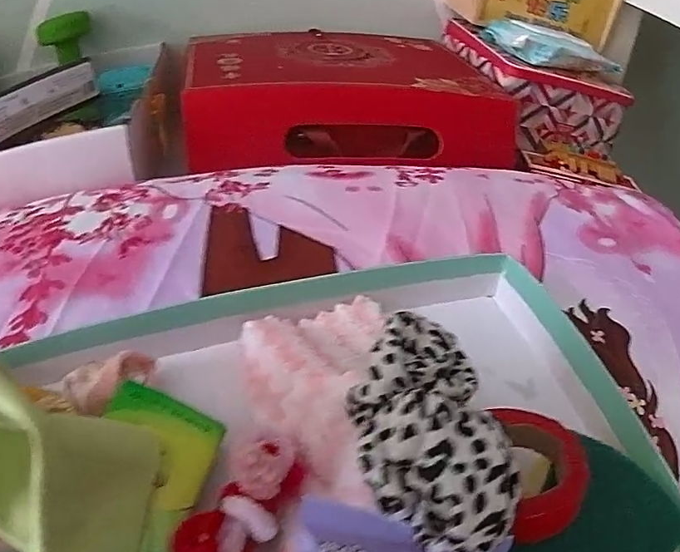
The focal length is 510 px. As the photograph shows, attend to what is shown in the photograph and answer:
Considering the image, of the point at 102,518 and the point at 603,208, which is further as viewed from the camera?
the point at 603,208

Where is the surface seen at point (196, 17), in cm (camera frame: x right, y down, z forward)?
(-17.8, -36.3, 61.2)

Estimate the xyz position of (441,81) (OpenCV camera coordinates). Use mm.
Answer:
(107, -211, 512)

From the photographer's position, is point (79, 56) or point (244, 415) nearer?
point (244, 415)

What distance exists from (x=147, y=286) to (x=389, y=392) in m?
0.187

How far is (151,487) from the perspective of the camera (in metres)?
0.157

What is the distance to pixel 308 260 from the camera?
0.311 meters

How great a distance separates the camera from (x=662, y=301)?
31.8 centimetres

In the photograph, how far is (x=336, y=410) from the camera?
7.15 inches

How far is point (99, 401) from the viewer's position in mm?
191

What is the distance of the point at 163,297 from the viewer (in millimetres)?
281

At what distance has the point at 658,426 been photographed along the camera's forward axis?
0.758 feet

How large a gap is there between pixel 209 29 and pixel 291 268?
49.1 cm

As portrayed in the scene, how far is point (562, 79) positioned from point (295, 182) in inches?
14.90

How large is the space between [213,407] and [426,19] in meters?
0.658

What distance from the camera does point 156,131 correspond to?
51.0 cm

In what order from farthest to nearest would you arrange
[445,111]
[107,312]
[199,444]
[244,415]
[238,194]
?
[445,111] > [238,194] > [107,312] > [244,415] > [199,444]
